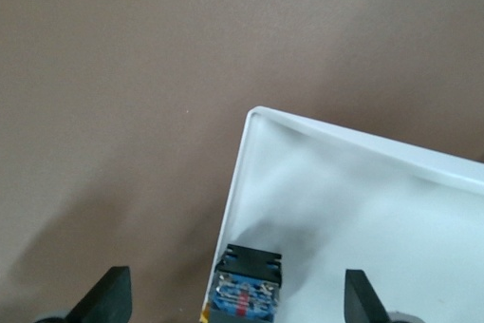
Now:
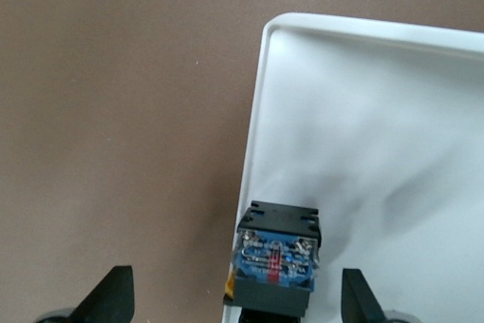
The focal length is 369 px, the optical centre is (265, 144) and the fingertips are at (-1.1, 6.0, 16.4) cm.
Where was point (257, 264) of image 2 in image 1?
[229, 300]
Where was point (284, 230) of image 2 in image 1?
[252, 275]
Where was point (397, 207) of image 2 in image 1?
[343, 258]
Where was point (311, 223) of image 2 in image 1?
[275, 268]
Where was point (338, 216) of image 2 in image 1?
[297, 261]
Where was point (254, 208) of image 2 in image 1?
[230, 251]
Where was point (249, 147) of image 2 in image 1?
[229, 201]
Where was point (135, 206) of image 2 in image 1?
[122, 228]
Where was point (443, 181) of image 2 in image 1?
[379, 242]
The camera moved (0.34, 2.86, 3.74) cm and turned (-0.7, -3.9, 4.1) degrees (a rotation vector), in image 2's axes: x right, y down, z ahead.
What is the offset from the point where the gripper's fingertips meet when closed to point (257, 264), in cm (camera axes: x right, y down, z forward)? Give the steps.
Same point in image 1: (229, 300)
Lens distortion: small
With the camera's turn undone = (229, 300) rotated by (0.7, 3.9, -4.1) degrees = (265, 295)
Disparity in y = 295 − 264 = 31 px
Pixels from centre = 295 − 144 = 151 px
Depth = (focal length × move down − pixels from centre × move ahead) ÷ disparity = (369 × 2.86 − 151 × 3.74) ÷ 31 = (1055.34 − 564.74) ÷ 31 = 490.6 ÷ 31 = 15.8 cm
Right of the camera = (x − centre x) × depth ÷ focal length = (257 − 265) × 15.8 ÷ 369 = -0.3 cm
Down from the camera = (y − centre y) × depth ÷ focal length = (264 − 144) × 15.8 ÷ 369 = 5.1 cm
Offset = (right, down, depth) − fingertips = (-0.3, 5.1, 15.8) − (-1.1, 6.0, 16.4) = (0.8, -0.9, -0.6) cm
Between the fingers? yes
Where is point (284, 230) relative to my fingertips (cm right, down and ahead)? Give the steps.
Same point in image 1: (252, 275)
Lens distortion: small
With the camera's turn undone = (252, 275) rotated by (0.7, 3.9, -4.1) degrees = (286, 270)
Disparity in y = 270 − 230 = 40 px
Pixels from centre = 270 − 144 = 126 px
Depth = (focal length × move down − pixels from centre × move ahead) ÷ disparity = (369 × 2.86 − 126 × 3.74) ÷ 40 = (1055.34 − 471.24) ÷ 40 = 584.1 ÷ 40 = 14.6 cm
Right of the camera = (x − centre x) × depth ÷ focal length = (284 − 265) × 14.6 ÷ 369 = 0.8 cm
Down from the camera = (y − centre y) × depth ÷ focal length = (230 − 144) × 14.6 ÷ 369 = 3.4 cm
Offset = (right, down, depth) − fingertips = (0.8, 3.4, 14.6) − (-1.1, 6.0, 16.4) = (1.9, -2.6, -1.8) cm
Between the fingers? no
